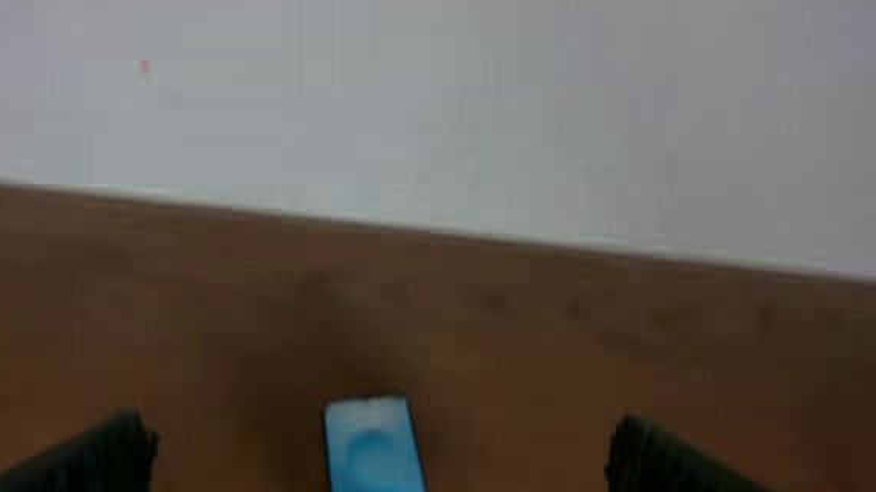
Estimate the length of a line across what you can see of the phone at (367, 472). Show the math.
Actual size ≈ 7.4 cm
Endpoints: (328, 476), (420, 468)
Size in the image = sqrt((420 - 328)^2 + (476 - 468)^2) = 92 px
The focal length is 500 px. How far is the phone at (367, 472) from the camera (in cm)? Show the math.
Distance from the camera = focal length * actual size / size in the image = 500 * 7.4 / 92 = 40.2 cm
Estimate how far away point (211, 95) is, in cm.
49.1
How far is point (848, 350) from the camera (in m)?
0.585
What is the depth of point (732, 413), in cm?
49.9
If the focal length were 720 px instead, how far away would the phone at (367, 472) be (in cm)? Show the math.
Distance from the camera = focal length * actual size / size in the image = 720 * 7.4 / 92 = 57.9 cm
